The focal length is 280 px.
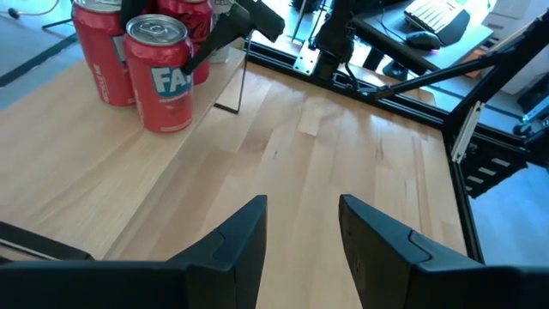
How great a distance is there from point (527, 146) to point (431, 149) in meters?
0.292

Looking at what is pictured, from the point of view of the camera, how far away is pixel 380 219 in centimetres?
8.1

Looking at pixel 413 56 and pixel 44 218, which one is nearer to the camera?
pixel 44 218

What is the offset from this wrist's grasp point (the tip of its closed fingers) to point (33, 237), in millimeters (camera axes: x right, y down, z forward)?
(-198, 43, 102)

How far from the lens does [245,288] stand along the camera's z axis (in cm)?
6.9

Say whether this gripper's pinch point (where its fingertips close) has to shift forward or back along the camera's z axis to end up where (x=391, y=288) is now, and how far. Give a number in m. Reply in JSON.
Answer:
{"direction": "back", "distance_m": 0.043}

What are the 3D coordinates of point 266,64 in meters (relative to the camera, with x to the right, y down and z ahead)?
(-0.028, -0.244, 0.731)

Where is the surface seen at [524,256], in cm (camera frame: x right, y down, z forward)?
(139.4, 55.6, 154.8)

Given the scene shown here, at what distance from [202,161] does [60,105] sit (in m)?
0.225

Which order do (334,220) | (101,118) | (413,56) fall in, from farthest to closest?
1. (413,56)
2. (334,220)
3. (101,118)

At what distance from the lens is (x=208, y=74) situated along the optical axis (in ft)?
1.384

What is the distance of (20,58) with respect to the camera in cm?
166.1

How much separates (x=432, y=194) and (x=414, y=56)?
47.6 centimetres

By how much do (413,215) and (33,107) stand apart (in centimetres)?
61.5

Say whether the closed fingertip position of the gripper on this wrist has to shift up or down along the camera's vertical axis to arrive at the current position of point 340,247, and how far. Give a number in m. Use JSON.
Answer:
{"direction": "down", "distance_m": 0.131}

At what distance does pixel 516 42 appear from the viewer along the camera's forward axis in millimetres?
552

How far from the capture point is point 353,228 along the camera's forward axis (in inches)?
3.50

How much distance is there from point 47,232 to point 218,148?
312 millimetres

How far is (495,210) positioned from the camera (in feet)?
5.649

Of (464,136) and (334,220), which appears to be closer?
(334,220)

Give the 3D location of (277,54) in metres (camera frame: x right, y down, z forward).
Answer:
(0.001, -0.277, 0.746)

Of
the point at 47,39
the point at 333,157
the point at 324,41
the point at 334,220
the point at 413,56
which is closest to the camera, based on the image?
the point at 334,220

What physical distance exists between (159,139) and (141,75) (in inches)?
3.37

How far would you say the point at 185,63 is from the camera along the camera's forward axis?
0.282 m

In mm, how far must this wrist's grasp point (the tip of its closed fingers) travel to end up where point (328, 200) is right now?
417

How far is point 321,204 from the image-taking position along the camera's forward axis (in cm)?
50.5

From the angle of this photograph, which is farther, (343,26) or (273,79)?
(273,79)
